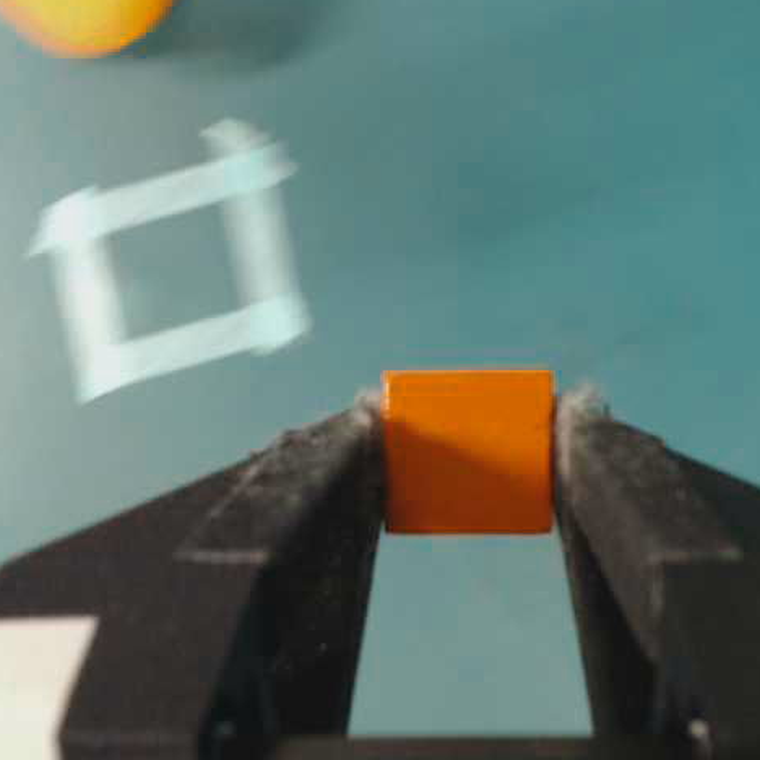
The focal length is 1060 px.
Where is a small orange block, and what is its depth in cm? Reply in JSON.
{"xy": [468, 434], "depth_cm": 14.0}
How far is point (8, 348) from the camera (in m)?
0.309
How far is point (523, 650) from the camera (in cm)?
29.6
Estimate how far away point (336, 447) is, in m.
0.127
